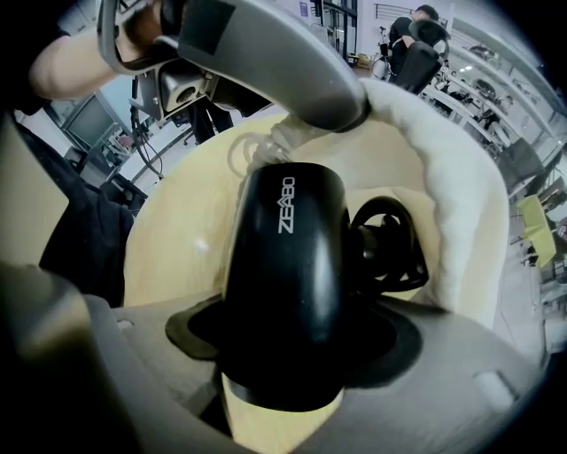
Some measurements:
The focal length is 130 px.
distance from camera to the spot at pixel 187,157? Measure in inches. 8.5 in from the camera.
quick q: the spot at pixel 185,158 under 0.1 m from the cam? no
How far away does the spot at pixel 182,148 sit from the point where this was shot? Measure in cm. Roughly 170.6 cm.
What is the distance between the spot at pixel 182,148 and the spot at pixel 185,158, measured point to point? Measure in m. Roughly 2.379 m in a straight line.
